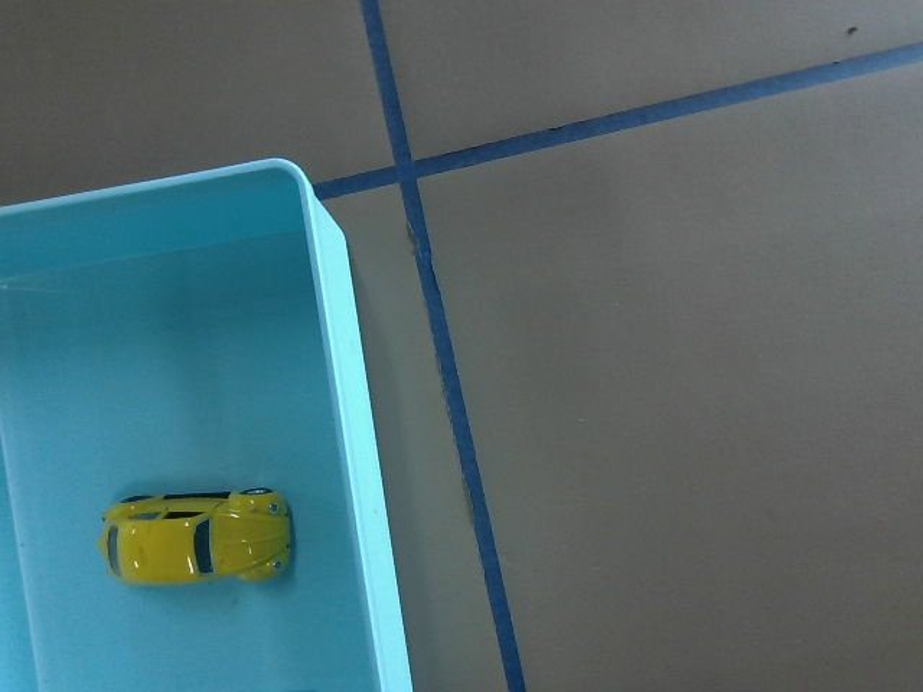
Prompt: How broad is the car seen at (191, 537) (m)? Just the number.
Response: 0.047

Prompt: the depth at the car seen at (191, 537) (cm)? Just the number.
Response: 34.9

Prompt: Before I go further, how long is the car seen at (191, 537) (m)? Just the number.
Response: 0.103

